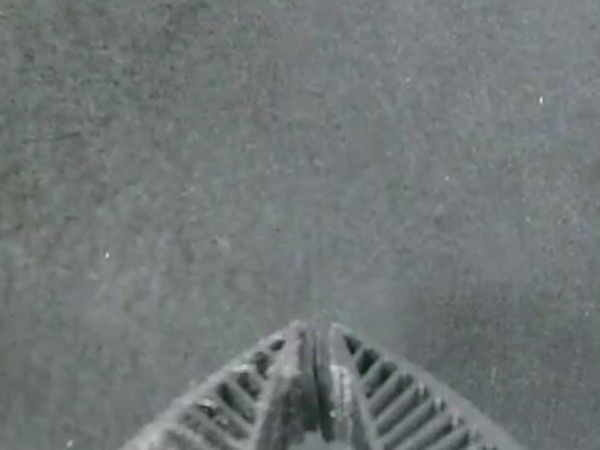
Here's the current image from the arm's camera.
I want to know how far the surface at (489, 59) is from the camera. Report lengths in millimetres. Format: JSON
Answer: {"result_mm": 200}
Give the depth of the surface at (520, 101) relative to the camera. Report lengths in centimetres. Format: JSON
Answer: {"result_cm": 19.6}
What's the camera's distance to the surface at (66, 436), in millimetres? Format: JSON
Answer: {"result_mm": 168}
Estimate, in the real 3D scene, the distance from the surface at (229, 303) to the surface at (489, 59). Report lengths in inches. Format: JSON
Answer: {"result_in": 3.8}
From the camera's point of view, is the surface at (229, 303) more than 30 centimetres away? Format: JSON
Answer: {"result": false}
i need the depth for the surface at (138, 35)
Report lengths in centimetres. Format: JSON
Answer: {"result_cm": 20.1}
